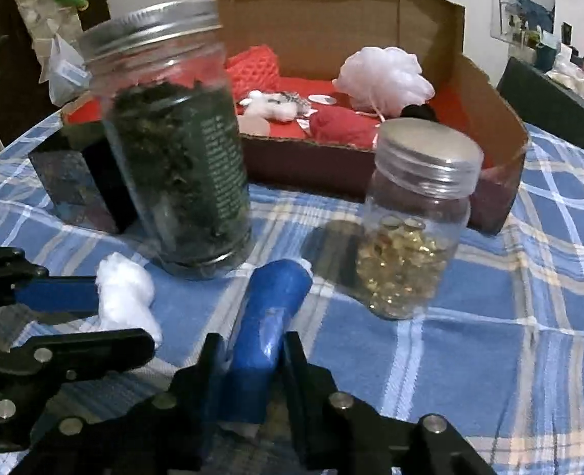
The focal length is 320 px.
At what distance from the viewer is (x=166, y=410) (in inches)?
2.60

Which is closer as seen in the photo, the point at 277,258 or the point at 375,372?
the point at 375,372

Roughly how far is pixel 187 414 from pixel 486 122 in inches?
10.04

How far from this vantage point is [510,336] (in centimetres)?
11.9

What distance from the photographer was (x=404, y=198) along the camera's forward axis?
102mm

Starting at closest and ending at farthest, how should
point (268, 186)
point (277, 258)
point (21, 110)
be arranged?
point (277, 258) < point (268, 186) < point (21, 110)

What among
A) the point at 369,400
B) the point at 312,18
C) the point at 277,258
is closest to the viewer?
the point at 369,400

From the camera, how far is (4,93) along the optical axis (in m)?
0.72

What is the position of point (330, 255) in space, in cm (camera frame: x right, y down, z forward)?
(2.0, 0.9, 16.3)

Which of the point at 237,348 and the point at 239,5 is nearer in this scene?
the point at 237,348

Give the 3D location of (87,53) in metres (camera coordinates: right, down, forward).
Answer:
(-0.067, -0.066, 0.078)

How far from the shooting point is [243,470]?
8.8 cm

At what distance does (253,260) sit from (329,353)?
0.06 meters

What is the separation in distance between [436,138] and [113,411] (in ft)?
0.54

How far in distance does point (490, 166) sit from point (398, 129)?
0.12 m

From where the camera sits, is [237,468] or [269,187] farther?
[269,187]

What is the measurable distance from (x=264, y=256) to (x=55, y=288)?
0.354ft

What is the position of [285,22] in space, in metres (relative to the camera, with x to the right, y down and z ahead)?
(0.002, -0.277, 0.336)

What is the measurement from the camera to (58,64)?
0.85m

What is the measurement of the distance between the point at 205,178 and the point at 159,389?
89 millimetres

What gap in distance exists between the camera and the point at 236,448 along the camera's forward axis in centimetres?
9.4

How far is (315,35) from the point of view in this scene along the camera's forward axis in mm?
339

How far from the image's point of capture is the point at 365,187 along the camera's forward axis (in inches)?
7.08
